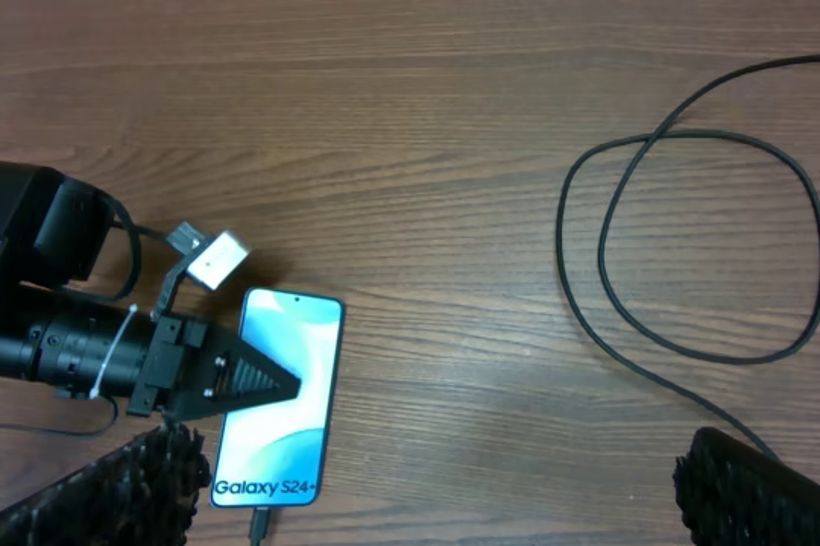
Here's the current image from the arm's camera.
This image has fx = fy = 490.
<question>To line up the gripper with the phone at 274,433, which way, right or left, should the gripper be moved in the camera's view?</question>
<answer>Left</answer>
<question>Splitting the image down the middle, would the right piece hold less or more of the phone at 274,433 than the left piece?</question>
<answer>Less</answer>
